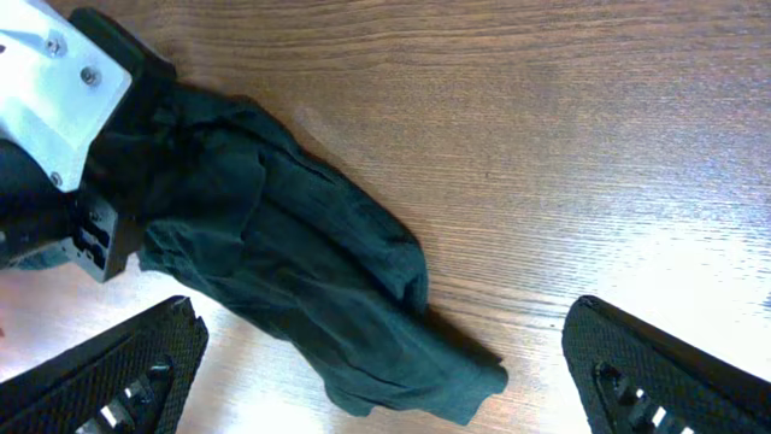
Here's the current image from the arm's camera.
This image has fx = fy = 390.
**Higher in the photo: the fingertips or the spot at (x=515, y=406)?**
the fingertips

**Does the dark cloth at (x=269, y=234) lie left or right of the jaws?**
left

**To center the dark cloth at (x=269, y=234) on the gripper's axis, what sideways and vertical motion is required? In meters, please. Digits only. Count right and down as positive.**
-0.085, 0.062

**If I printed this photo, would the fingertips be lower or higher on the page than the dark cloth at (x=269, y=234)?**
lower

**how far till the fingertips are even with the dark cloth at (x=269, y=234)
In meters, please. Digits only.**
0.186

